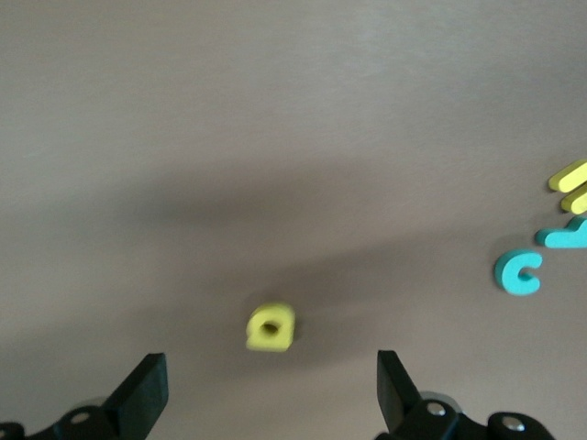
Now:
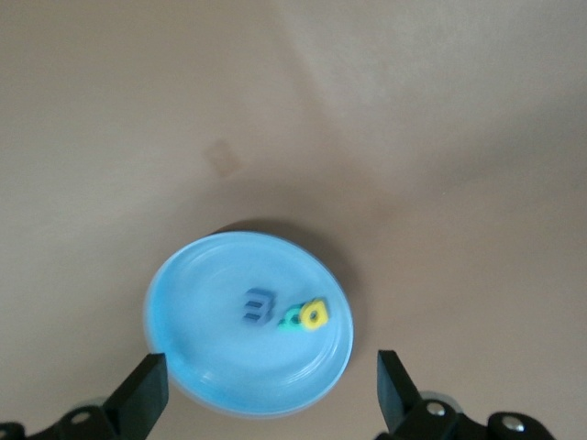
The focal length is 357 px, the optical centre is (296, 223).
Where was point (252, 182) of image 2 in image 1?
out of view
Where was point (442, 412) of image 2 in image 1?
on the gripper
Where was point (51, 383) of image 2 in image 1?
out of view
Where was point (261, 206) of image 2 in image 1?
out of view
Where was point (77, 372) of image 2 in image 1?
out of view
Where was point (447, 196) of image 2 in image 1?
[33, 164]
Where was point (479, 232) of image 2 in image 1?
[92, 232]
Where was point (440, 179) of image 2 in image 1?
[17, 132]
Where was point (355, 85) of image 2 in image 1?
out of view
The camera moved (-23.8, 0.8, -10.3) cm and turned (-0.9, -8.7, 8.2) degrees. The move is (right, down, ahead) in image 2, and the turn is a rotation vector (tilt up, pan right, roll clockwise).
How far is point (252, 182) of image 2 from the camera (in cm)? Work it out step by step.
In image 1: out of view, so can't triangulate
Depth by eye ≈ 31.5 cm
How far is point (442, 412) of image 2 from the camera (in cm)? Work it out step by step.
In image 1: it moves with the camera, so can't triangulate
Depth by eye ≈ 10.1 cm
